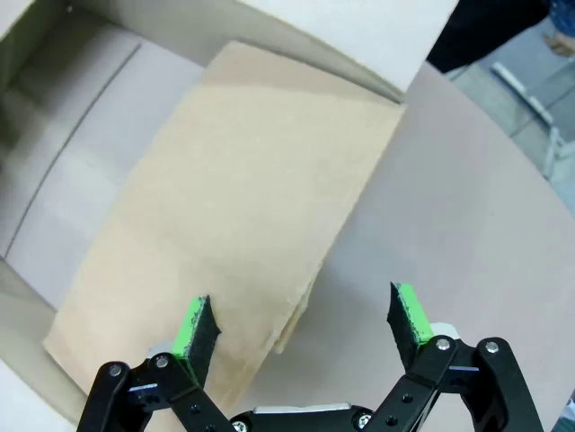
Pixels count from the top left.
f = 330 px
The spot at pixel [26, 214] is how far from the camera?
(A) 49.2 cm
(B) 10.5 cm
(C) 22.8 cm
(D) 106.2 cm
C
Is the camera closer to the spot at pixel [505, 105] than to the spot at pixel [455, 165]?
(A) No
(B) Yes
A
Distance of the spot at pixel [129, 339] relative to the spot at pixel [388, 231]?
(A) 10.1 cm
(B) 21.5 cm
(C) 2.2 cm
(D) 4.8 cm
B
How far does the spot at pixel [214, 243] lie from the point of view of this shot?
(A) 3.8 cm
(B) 7.8 cm
(C) 15.8 cm
(D) 32.2 cm
C
